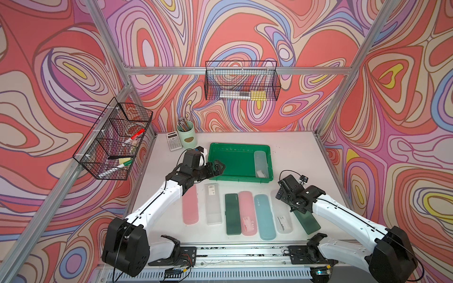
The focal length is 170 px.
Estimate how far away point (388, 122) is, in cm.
71.8
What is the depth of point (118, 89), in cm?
88.7
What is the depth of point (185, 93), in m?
1.047
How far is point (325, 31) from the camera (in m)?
0.799
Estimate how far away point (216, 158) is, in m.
1.085
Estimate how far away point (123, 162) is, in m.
0.737
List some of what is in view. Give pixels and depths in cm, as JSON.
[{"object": "teal pencil case", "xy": [266, 226], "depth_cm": 82.2}, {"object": "green plastic storage tray", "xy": [238, 159], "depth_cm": 110.2}, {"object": "clear rectangular pencil case", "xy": [212, 197], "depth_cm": 91.2}, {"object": "clear box in back basket", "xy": [225, 94], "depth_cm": 83.3}, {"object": "green pen holder cup", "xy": [185, 129], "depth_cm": 106.7}, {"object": "aluminium mounting rail", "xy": [266, 255], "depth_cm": 77.3}]
